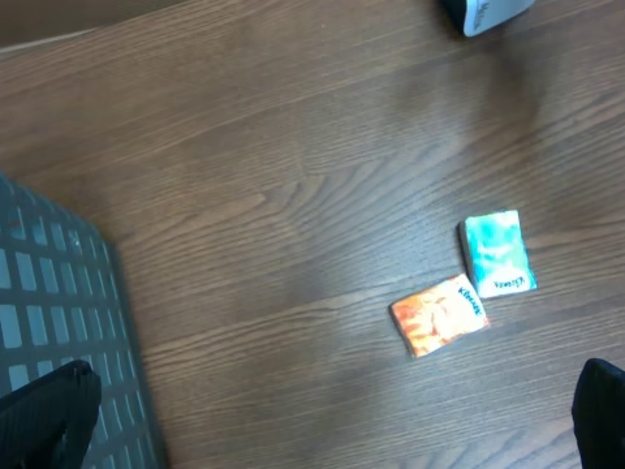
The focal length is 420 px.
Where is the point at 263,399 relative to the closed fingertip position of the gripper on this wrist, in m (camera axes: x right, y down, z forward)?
(-0.048, 0.125, 0.312)

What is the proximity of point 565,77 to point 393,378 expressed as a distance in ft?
1.148

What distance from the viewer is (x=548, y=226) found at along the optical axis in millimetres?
402

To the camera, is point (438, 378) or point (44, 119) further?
point (44, 119)

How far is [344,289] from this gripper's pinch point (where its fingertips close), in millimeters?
322

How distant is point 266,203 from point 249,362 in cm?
16.0

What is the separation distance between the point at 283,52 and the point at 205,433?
0.403 m

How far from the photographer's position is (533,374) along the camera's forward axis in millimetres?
382

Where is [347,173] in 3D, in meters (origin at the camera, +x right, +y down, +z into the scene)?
(0.036, -0.062, 0.435)

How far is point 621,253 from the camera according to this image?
0.390 m

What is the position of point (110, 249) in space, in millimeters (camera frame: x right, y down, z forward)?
(-205, 15, 433)

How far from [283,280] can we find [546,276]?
253mm

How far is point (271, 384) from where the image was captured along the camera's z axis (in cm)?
40.9

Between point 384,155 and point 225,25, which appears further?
point 225,25

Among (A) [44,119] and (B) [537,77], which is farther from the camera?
(A) [44,119]

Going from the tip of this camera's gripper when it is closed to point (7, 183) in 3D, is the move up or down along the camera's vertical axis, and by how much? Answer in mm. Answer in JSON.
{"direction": "up", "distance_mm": 69}

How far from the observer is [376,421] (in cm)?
39.2

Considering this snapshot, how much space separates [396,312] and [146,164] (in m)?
0.306

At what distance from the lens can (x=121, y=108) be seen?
479 mm

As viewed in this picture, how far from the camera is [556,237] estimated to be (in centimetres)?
39.9

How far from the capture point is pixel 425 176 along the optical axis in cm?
42.5

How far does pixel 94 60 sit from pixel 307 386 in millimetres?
437

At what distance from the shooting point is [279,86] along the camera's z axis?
1.512ft

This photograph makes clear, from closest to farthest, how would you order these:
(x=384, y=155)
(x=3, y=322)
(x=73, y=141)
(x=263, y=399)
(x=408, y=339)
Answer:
1. (x=3, y=322)
2. (x=408, y=339)
3. (x=263, y=399)
4. (x=384, y=155)
5. (x=73, y=141)

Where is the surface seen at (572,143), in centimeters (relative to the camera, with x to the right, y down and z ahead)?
(25.9, -9.0, 41.3)

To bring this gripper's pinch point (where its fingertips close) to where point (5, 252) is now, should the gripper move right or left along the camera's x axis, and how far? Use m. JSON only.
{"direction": "left", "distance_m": 0.191}

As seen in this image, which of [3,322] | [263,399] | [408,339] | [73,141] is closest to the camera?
[3,322]
